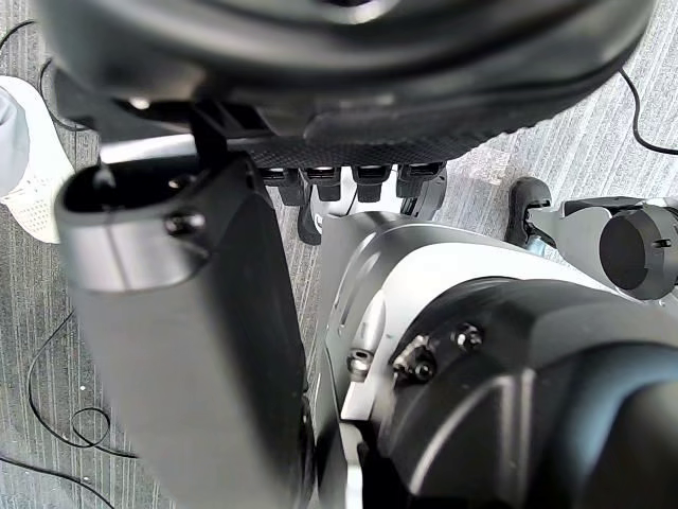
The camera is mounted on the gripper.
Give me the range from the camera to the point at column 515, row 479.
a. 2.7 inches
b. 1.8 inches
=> a
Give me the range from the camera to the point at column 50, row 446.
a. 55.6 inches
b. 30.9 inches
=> b
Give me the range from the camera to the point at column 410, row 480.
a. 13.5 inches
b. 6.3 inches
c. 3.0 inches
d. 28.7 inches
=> c
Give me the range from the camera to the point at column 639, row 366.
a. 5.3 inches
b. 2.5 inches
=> b
